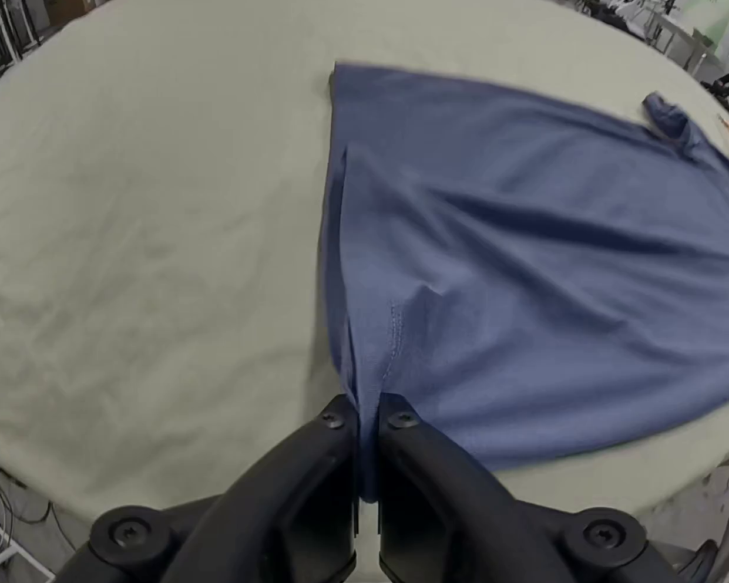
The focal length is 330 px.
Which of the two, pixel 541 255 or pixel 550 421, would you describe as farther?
pixel 541 255

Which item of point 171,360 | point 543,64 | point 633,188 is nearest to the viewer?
point 171,360

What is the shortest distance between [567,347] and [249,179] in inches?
8.48

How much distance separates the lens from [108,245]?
15.6cm

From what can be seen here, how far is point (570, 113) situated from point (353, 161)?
9.54 inches

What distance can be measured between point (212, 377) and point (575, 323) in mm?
199

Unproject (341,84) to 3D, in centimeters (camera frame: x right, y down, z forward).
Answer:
(-2.0, -17.0, 23.9)

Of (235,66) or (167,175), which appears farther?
(235,66)

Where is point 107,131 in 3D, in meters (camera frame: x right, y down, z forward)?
(-0.220, -0.128, 0.204)

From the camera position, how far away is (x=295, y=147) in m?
0.207

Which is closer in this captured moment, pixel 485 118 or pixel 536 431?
pixel 536 431

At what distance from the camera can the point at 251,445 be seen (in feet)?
0.451

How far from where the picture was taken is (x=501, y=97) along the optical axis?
25.3cm

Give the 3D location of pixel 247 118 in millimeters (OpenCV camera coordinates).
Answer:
(-90, -129, 219)

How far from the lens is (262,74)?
0.835ft

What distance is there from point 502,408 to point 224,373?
13.6 centimetres

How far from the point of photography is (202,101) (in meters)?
0.228

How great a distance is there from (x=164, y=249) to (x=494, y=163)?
0.223 meters

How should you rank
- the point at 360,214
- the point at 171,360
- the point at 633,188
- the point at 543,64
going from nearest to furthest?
1. the point at 171,360
2. the point at 360,214
3. the point at 633,188
4. the point at 543,64

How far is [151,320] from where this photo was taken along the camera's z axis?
0.473ft

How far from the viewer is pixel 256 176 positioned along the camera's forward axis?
0.626 feet

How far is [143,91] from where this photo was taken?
9.26 inches

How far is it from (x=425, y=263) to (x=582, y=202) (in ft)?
0.479
